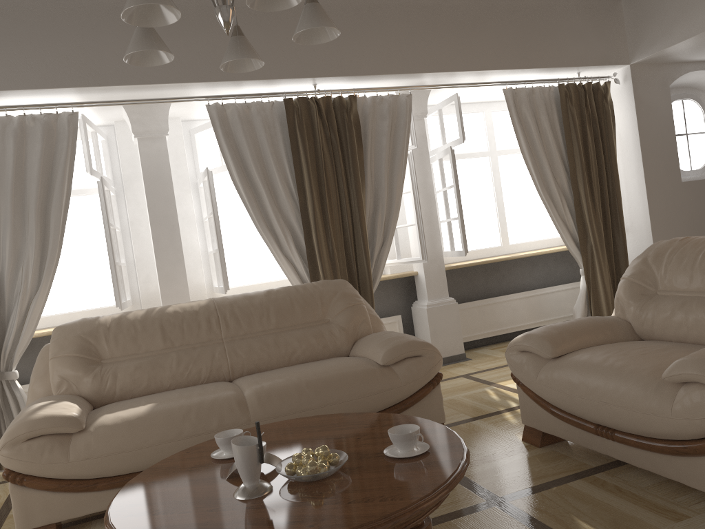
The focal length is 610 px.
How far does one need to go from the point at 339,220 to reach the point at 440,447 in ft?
8.82

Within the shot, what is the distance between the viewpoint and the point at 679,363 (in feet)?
6.92

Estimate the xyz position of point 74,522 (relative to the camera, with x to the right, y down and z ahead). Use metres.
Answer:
(-1.28, 1.19, 2.82)

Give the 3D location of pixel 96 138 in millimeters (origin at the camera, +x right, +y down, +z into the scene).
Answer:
(-1859, -911, 4427)

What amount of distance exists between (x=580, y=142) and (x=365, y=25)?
2.11 metres

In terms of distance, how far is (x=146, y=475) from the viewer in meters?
2.12

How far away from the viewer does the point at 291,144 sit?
4345mm

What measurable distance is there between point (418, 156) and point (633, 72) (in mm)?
2003

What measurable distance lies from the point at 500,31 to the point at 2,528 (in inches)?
181

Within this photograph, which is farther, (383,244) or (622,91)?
(622,91)

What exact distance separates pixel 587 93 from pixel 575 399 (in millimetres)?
3534

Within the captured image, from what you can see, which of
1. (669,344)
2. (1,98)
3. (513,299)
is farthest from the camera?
(513,299)

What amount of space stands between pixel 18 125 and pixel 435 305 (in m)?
3.31

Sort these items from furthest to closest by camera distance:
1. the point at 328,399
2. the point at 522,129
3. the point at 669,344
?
the point at 522,129, the point at 328,399, the point at 669,344

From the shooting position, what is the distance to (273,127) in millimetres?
4378

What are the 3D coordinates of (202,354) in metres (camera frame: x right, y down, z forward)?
(-0.83, 0.49, 3.35)

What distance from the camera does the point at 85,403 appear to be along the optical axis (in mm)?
2998

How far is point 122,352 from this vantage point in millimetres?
3284

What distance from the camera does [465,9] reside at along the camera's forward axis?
4715mm

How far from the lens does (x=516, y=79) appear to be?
17.0ft

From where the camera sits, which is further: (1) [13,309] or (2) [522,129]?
(2) [522,129]

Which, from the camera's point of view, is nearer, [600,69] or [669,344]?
[669,344]

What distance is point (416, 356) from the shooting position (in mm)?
3229
